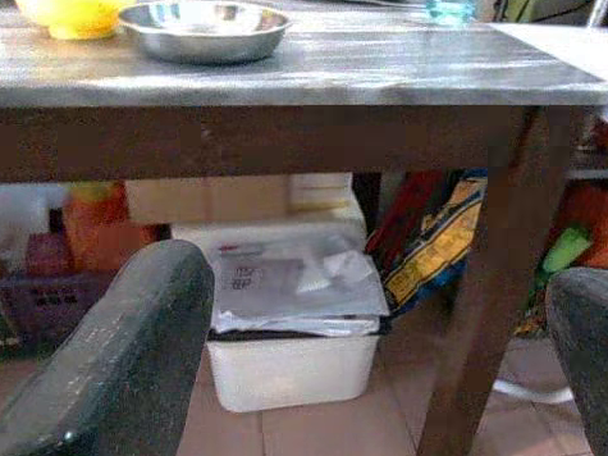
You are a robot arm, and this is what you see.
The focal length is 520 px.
Operator: I want the one farther from the camera, the spot at [41, 53] or the spot at [412, 259]. Format: JSON
Robot: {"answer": "spot at [412, 259]"}
Operator: What's the depth of the spot at [27, 33] in this frame? I need it in centimetres. Format: JSON
Robot: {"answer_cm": 52.4}
Operator: How far is the spot at [232, 68] located from the spot at [27, 33]? I need it in centimetres. Format: JSON
Robot: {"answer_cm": 21.7}
